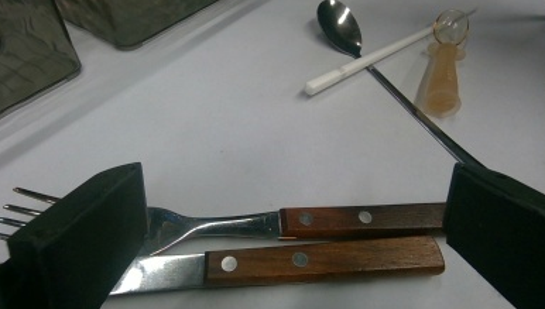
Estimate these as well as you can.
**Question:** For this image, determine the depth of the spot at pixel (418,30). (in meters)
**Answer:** Its depth is about 0.27 m.

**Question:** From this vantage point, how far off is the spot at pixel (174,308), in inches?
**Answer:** It's about 4 in away.

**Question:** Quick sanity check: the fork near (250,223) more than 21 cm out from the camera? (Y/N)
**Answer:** N

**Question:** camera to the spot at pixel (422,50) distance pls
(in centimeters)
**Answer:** Its depth is about 25 cm.

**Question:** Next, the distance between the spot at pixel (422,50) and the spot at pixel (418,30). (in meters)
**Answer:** Around 0.03 m, point to point.

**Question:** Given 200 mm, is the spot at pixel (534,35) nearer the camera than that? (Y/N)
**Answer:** N

